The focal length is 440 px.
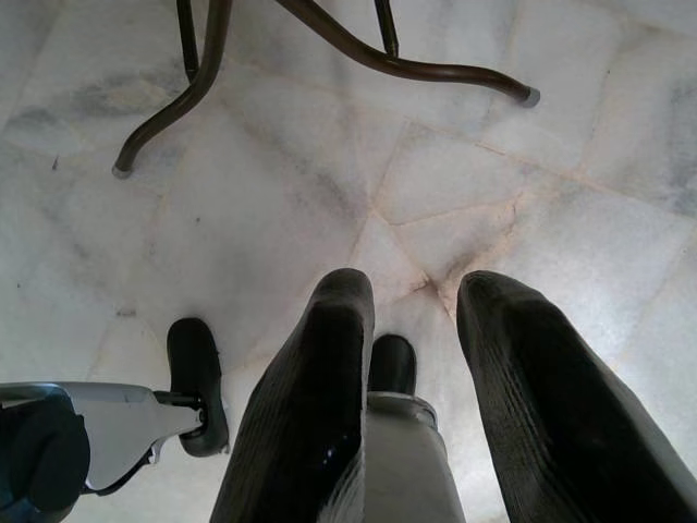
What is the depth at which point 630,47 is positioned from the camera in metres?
0.63

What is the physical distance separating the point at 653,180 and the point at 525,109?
0.21 meters

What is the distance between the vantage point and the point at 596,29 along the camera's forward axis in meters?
0.64

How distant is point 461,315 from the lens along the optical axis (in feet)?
0.33

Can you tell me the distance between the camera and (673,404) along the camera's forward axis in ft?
1.91

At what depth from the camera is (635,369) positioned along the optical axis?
59.1 cm

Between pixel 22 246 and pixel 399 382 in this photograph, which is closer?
pixel 399 382

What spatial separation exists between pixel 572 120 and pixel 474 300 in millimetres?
654

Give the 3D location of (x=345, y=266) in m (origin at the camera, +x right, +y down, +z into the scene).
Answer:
(-0.007, 0.017, 0.649)

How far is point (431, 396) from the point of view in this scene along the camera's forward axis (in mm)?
612

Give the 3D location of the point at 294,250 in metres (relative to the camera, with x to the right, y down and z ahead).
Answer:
(-0.084, -0.007, 0.658)

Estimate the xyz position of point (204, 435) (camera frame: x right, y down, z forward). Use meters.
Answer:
(-0.201, 0.247, 0.590)

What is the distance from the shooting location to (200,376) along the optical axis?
60.4cm

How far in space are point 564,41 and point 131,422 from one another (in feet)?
2.46

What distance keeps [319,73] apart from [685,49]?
1.751ft

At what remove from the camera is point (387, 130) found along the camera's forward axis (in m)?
0.66

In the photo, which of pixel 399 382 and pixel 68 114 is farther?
pixel 68 114

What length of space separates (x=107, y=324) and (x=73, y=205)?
0.20m

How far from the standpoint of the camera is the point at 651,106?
0.62 m

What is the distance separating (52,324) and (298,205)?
0.44m
